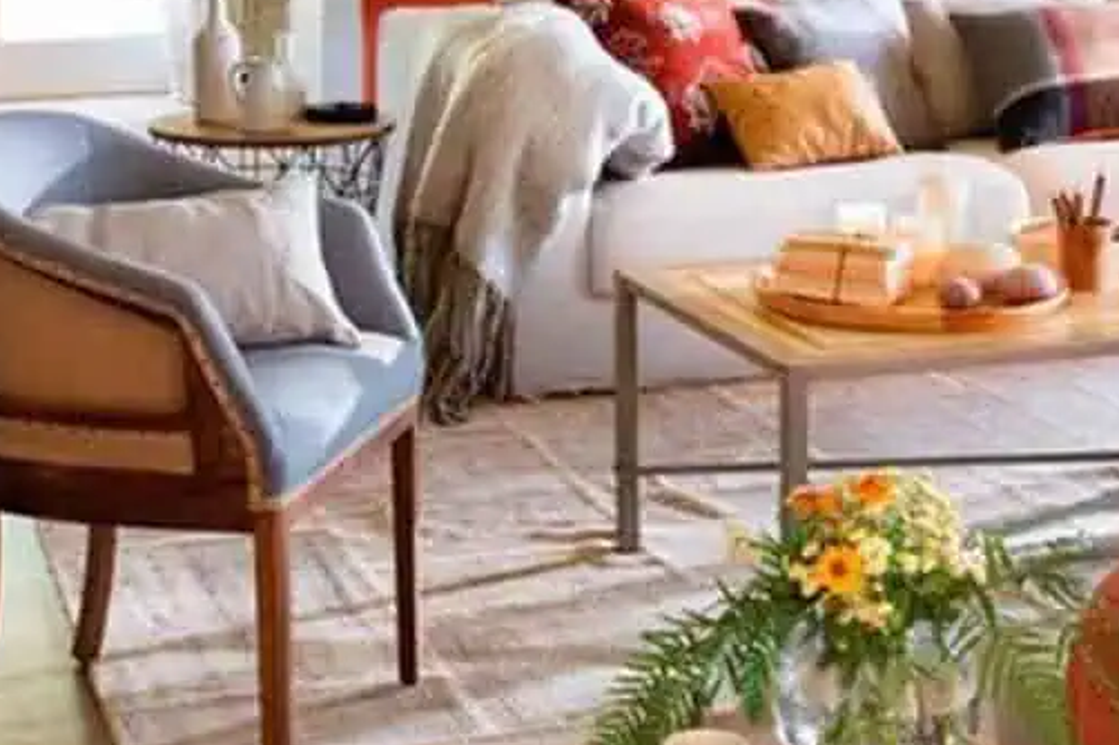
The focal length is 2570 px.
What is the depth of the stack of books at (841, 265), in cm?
375.2
